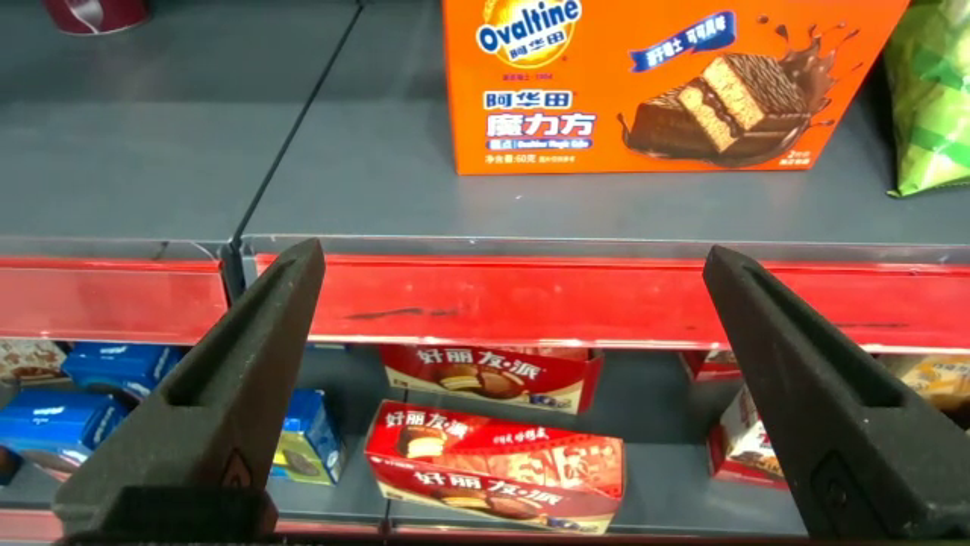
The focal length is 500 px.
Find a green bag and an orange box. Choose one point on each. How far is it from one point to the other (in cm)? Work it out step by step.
Green bag: pixel (931, 91), depth ≈ 22.9 cm
Orange box: pixel (666, 84), depth ≈ 21.3 cm
Offset in the image plane ≈ 13.1 cm
Depth offset = 22.9 - 21.3 = 1.6 cm
Total distance = √(offset in the image plane² + depth offset²) = √(13.1² + 1.6²) = 13.2 cm
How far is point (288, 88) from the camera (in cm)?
31.6
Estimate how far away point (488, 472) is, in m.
0.465
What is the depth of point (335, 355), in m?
0.667
